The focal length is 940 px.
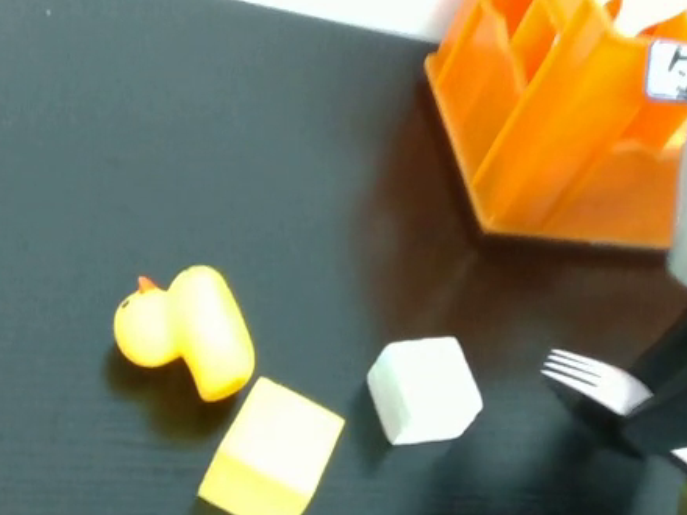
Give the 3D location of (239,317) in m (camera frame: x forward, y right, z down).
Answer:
(0.377, -0.041, 0.024)

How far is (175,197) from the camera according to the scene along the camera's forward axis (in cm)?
44.1

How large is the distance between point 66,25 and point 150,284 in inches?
7.40

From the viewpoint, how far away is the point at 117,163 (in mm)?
443

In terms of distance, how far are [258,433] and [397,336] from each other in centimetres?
11.8

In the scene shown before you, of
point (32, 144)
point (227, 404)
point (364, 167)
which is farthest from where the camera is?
point (364, 167)

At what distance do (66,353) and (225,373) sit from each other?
0.064 m

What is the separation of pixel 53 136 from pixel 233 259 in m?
0.100

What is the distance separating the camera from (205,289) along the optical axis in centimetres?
35.7

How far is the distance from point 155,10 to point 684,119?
0.283 metres

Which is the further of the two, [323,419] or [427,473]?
[427,473]

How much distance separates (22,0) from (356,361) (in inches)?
10.04

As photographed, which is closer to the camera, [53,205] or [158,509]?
[158,509]

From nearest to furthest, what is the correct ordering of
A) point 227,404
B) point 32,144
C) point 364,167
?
1. point 227,404
2. point 32,144
3. point 364,167

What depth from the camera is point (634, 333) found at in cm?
49.0

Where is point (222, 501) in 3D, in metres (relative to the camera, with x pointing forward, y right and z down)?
(0.343, -0.044, 0.089)

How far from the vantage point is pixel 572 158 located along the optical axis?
0.457 meters

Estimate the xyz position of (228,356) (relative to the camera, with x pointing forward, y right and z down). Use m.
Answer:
(0.353, -0.043, 0.037)

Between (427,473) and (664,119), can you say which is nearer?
(427,473)

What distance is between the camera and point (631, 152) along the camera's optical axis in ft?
1.506

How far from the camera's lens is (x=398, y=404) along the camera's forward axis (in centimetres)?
38.2

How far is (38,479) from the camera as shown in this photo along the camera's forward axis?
0.332 m

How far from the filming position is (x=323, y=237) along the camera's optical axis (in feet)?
1.501
